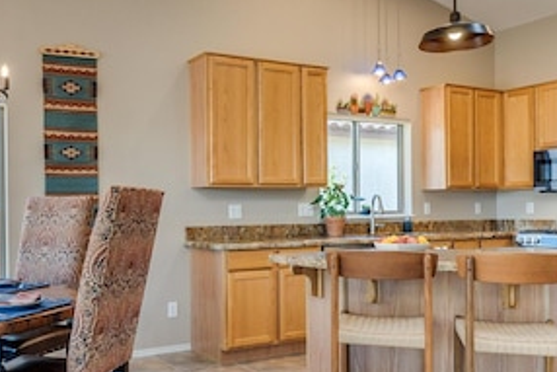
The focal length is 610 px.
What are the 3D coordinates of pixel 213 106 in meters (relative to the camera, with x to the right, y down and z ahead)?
(-0.52, -0.62, 4.74)

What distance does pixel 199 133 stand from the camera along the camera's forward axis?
4.83 m

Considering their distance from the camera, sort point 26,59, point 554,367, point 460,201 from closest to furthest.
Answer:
point 554,367 → point 26,59 → point 460,201

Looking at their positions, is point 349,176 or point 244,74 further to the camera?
point 349,176

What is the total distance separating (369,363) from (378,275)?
73 centimetres

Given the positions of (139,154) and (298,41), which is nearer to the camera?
(139,154)

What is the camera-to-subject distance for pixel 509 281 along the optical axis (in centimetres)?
250

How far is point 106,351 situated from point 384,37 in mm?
4756

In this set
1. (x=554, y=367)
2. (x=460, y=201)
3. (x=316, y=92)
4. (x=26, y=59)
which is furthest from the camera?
(x=460, y=201)

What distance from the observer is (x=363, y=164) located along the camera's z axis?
6.16m

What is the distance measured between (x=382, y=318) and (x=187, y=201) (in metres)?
2.37

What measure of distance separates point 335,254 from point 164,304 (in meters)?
2.48

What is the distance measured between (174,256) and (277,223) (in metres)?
1.03

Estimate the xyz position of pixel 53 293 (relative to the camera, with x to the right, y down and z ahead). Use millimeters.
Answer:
(-1057, 503, 2735)

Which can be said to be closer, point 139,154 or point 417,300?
point 417,300

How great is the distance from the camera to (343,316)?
2.97 metres

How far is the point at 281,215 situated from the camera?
5.44 metres

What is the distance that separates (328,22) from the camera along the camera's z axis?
580 centimetres

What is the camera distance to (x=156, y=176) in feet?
15.7

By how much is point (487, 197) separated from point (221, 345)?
3.85 m

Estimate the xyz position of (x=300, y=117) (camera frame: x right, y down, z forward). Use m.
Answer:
(0.17, -0.57, 5.24)

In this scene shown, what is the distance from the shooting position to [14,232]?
13.7 feet

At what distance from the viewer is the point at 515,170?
21.7 feet
